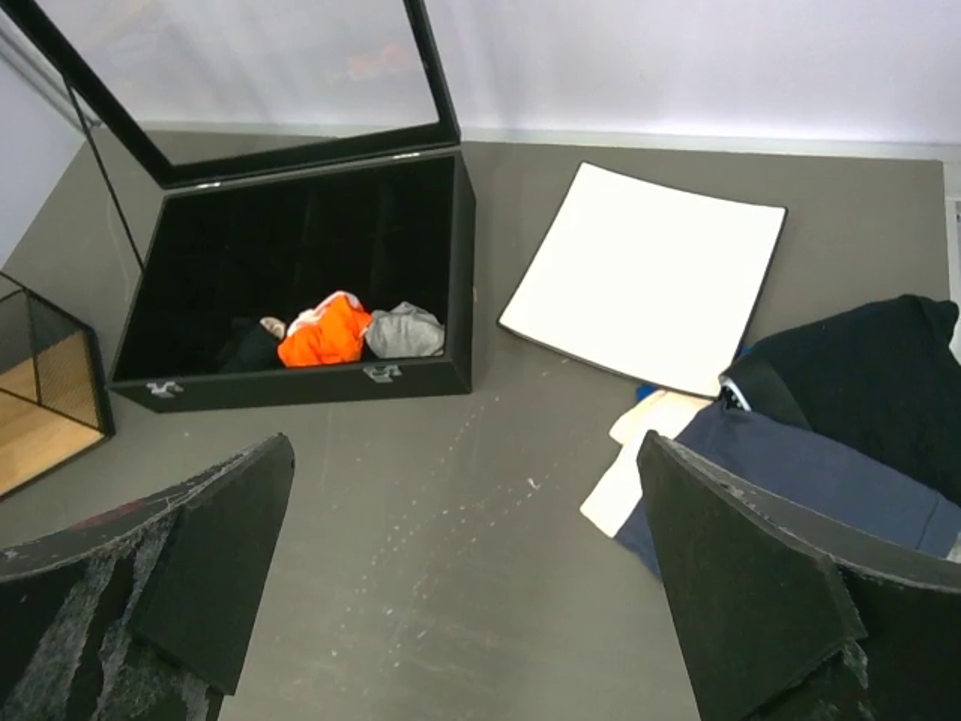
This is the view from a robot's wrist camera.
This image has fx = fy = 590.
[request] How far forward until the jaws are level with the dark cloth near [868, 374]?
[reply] The dark cloth near [868, 374]: 19.4 cm.
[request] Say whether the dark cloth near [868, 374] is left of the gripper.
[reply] No
